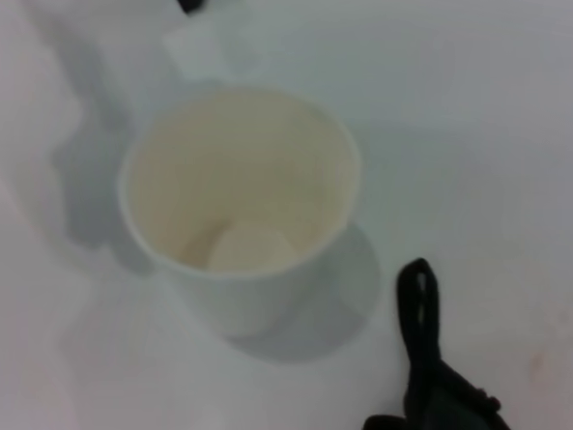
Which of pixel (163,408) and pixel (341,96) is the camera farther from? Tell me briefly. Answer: Pixel (341,96) sits farther back.
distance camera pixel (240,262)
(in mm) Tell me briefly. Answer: About 263 mm from the camera.
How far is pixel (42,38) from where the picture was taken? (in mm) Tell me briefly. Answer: Pixel (42,38) sits about 316 mm away.
